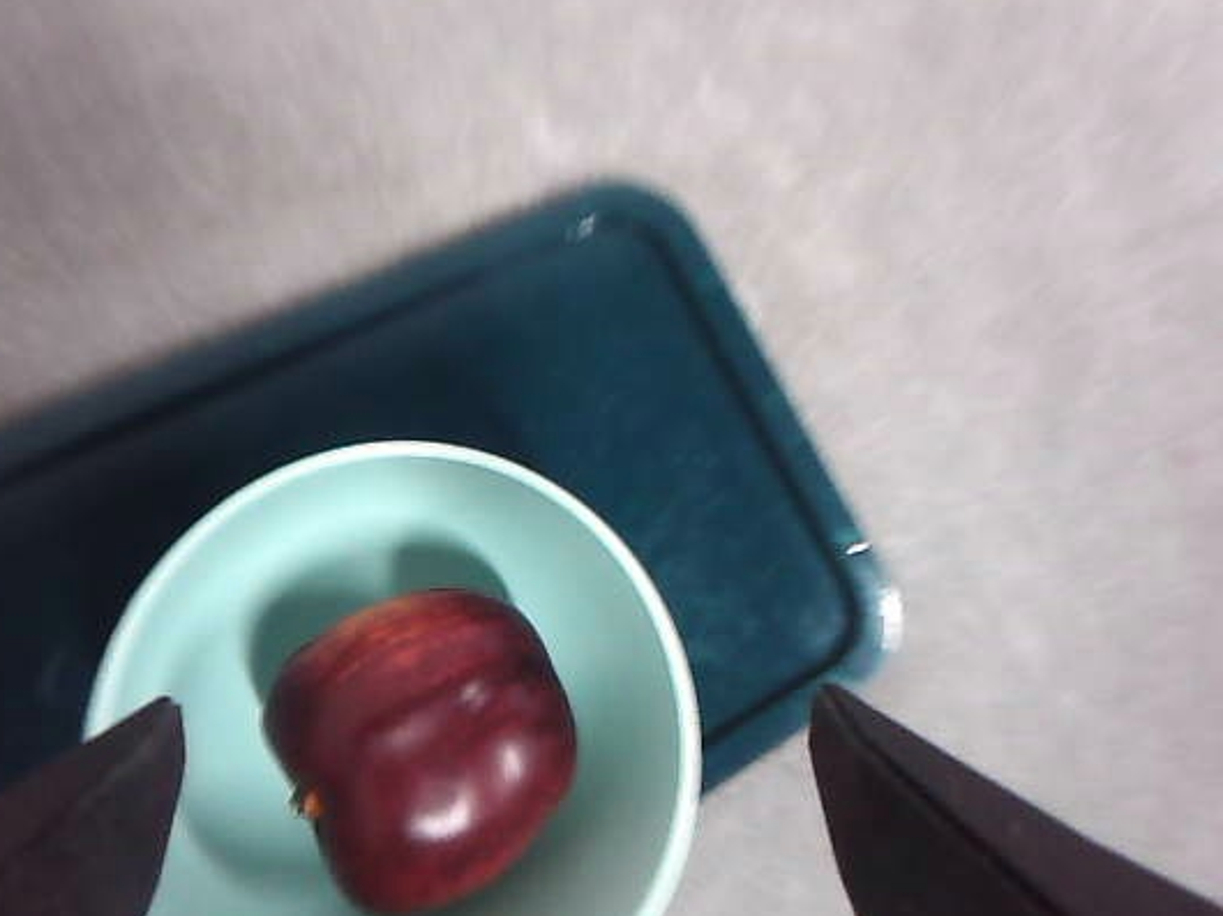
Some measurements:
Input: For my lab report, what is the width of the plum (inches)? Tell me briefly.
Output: About 2.4 in.
